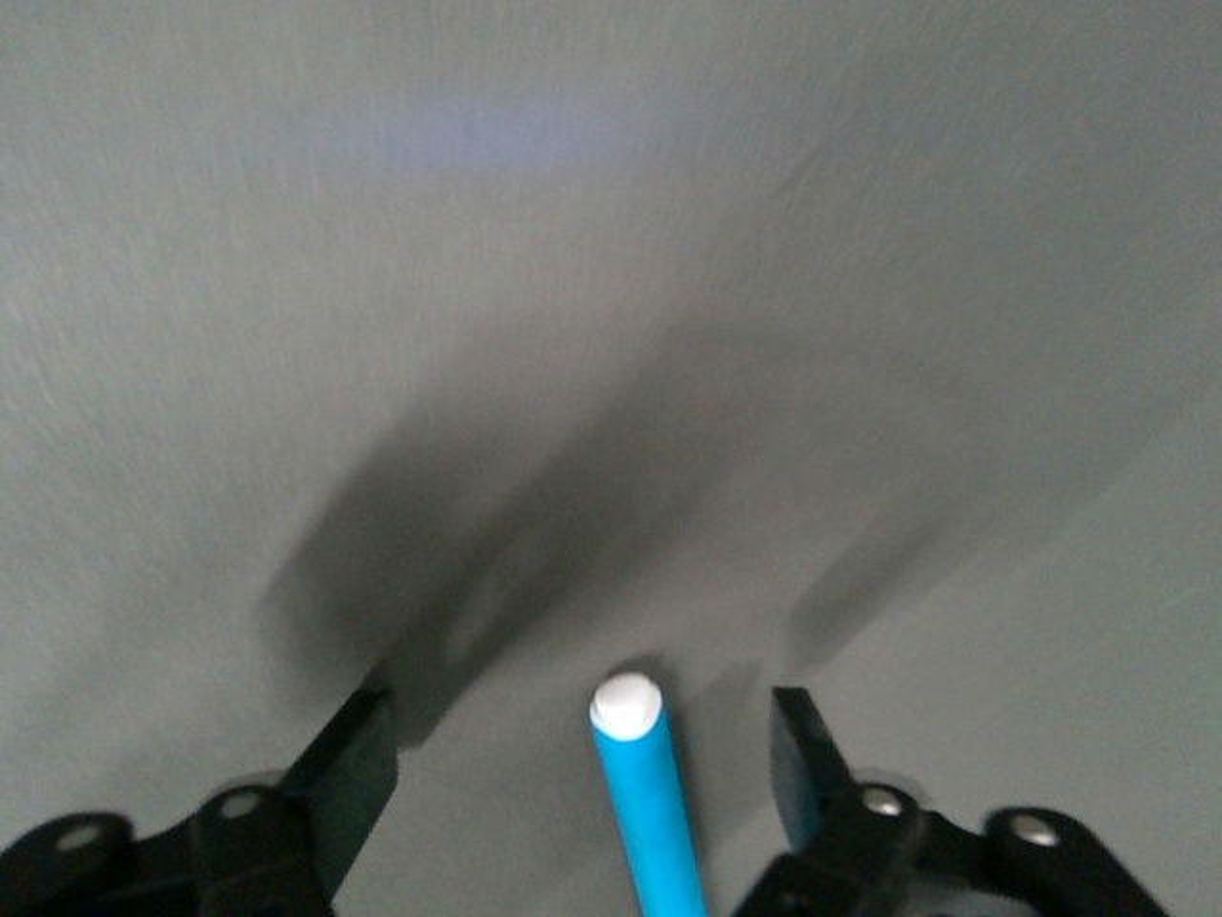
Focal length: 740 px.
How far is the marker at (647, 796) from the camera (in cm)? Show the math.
Physical size ~ 1.6 cm
Edge pixels: (612, 804), (681, 790)
Apparent size = sqrt((681 - 612)**2 + (804 - 790)**2) = 70 px
Depth = focal length * physical size / apparent size = 740 * 1.6 / 70 = 16.9 cm
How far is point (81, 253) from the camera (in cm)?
10.9
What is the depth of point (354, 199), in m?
0.114
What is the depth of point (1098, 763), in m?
0.214
